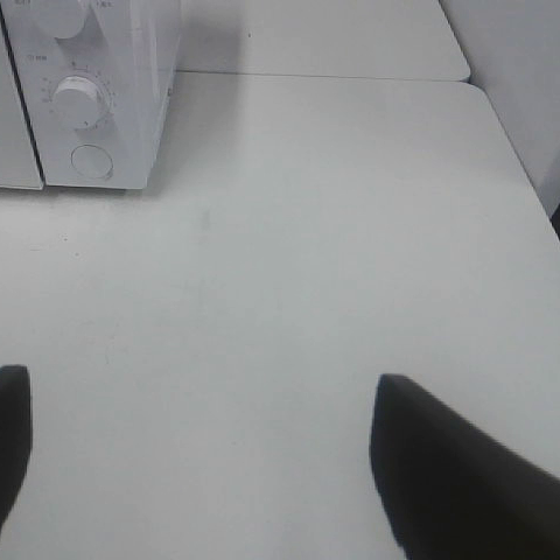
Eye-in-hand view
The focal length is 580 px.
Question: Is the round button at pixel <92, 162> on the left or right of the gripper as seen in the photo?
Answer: left

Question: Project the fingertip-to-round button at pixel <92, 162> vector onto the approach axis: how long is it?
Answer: approx. 0.396 m

